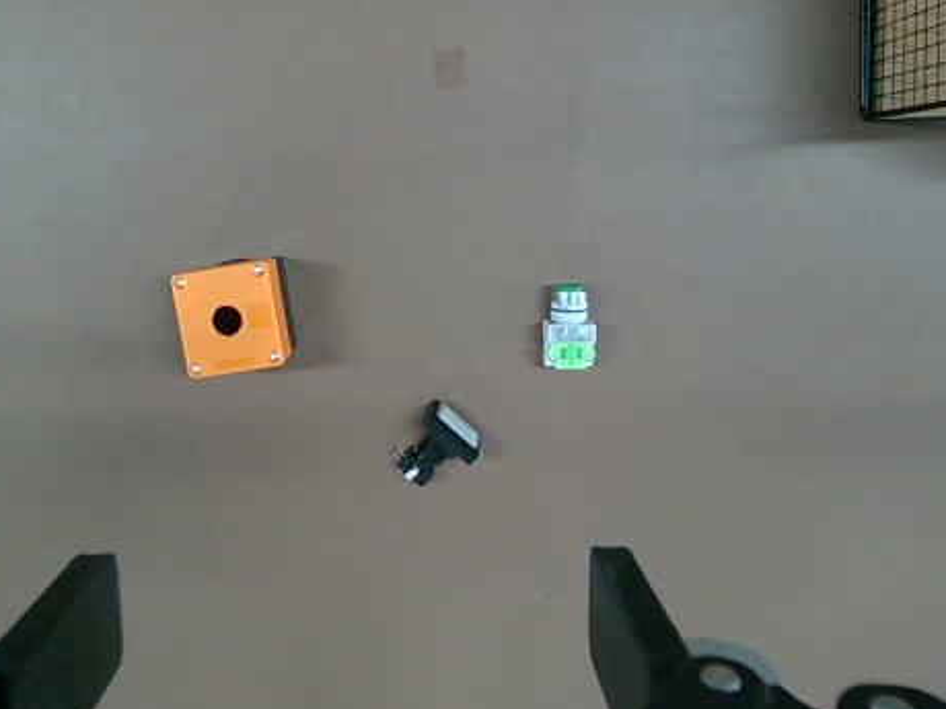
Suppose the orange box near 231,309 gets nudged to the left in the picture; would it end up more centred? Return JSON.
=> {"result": "no"}
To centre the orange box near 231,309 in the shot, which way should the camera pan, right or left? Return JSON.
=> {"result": "left"}
